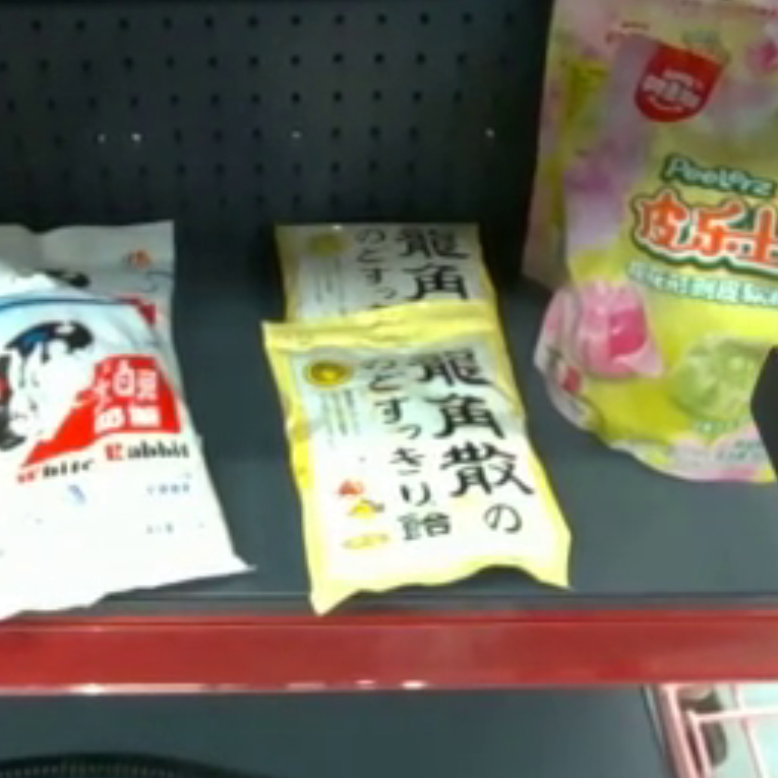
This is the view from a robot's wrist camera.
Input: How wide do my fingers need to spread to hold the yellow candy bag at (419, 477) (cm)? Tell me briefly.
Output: The yellow candy bag at (419, 477) is approximately 11.5 centimetres in width.
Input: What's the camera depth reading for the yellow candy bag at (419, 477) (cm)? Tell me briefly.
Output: The yellow candy bag at (419, 477) appears at a camera distance of 47.3 centimetres.
